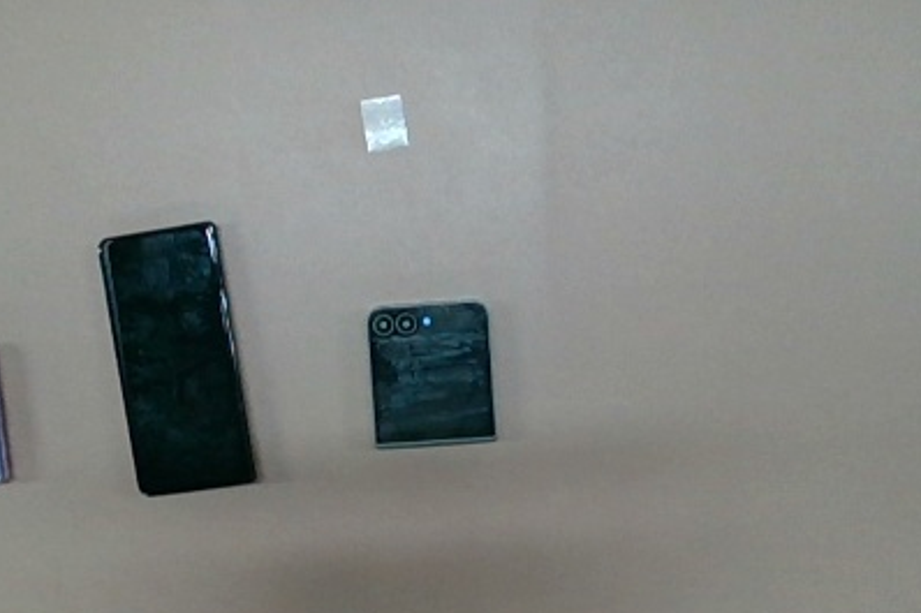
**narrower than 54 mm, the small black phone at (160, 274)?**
nope

